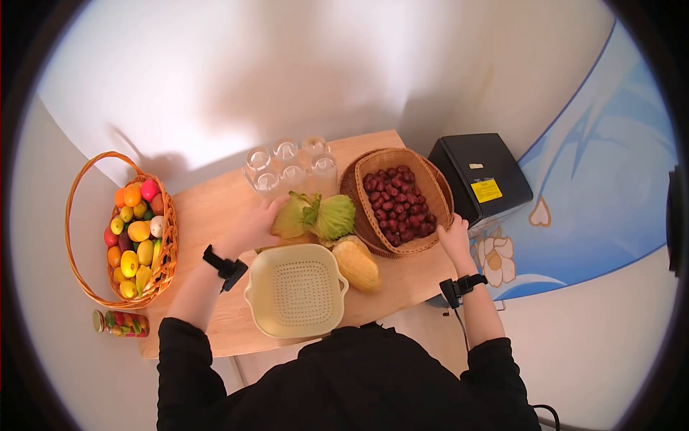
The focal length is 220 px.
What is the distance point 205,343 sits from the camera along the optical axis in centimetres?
27.2

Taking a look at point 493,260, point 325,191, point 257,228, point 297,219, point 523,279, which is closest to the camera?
point 257,228

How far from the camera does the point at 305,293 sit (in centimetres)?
56.2

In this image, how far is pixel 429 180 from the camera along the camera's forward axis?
61.2 cm

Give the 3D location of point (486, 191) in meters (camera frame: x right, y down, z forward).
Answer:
(0.405, -0.086, 0.546)

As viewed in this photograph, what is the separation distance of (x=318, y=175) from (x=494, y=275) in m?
0.99

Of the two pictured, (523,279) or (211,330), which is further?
(523,279)

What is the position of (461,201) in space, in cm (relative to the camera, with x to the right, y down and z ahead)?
(34.0, -5.8, 59.0)

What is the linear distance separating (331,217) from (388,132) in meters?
0.47

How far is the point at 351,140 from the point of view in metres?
0.76

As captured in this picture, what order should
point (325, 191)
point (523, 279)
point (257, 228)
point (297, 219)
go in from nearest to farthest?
1. point (257, 228)
2. point (297, 219)
3. point (325, 191)
4. point (523, 279)

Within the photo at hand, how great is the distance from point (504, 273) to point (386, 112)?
3.020ft

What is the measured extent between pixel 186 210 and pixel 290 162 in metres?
0.45

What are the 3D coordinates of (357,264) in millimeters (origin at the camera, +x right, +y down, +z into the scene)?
(25, 100, 514)

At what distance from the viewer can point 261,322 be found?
47.8cm

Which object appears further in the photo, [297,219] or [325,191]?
[325,191]

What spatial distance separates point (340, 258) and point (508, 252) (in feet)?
2.62

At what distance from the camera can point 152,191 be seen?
49.7cm

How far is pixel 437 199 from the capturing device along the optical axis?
593 mm

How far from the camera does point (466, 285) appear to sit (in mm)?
390

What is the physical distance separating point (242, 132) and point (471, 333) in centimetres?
83.0

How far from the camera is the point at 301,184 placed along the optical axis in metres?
0.53

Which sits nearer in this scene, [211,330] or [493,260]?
[211,330]
